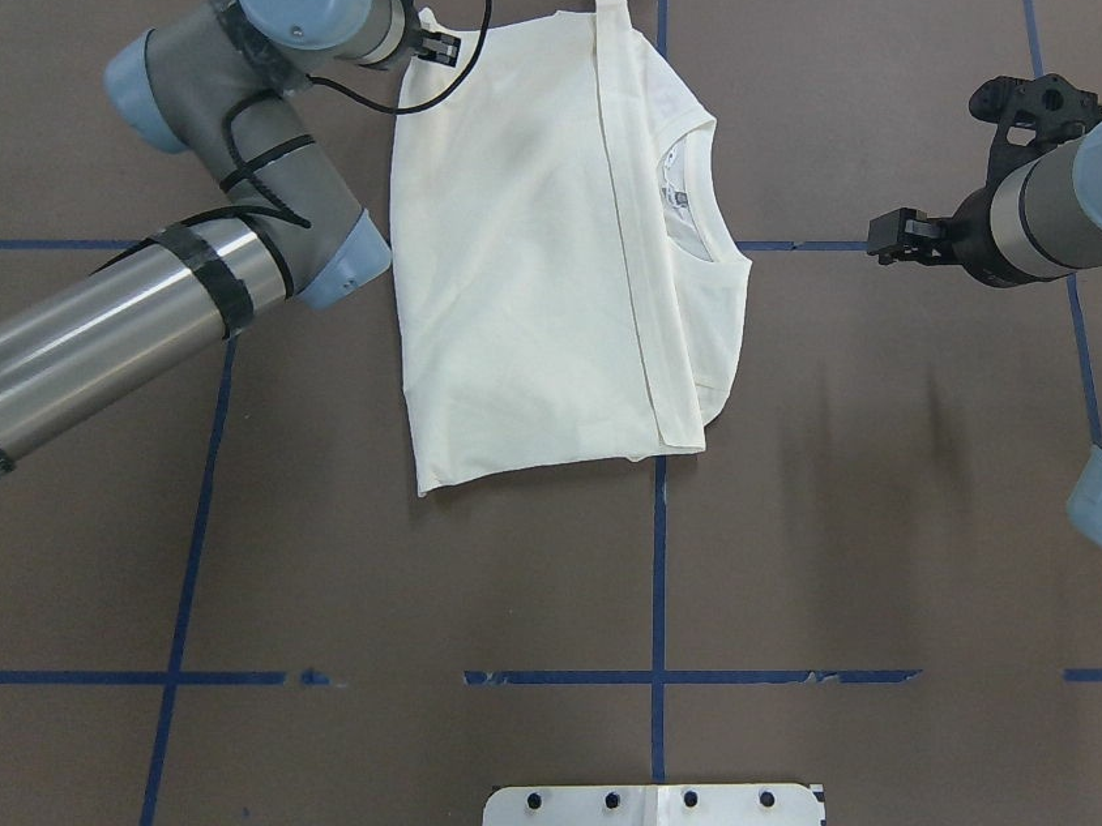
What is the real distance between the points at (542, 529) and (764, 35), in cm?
57.2
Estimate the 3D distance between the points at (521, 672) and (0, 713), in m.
0.42
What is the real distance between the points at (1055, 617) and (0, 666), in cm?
88.3
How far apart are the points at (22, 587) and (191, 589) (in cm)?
14.0
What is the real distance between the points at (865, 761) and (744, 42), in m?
0.71
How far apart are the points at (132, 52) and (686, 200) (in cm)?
47.6
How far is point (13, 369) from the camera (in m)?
0.53
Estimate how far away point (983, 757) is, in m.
0.74
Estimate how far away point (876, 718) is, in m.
0.75
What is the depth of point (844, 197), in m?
0.92
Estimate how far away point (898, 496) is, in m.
0.81
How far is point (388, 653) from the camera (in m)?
0.76
